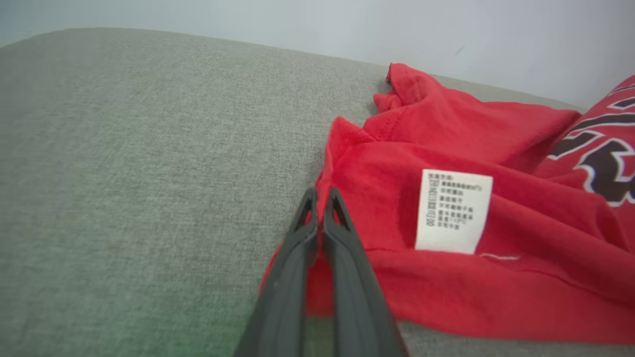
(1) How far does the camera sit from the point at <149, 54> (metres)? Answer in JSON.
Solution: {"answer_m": 0.206}
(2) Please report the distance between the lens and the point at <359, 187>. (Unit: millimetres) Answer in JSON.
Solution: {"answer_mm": 118}
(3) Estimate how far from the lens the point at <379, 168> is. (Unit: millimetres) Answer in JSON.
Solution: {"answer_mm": 119}
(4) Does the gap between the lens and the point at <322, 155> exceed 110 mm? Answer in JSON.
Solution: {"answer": true}
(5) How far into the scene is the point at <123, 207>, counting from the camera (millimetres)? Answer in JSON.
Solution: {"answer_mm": 105}
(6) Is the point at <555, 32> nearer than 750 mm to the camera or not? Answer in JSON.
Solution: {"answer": true}
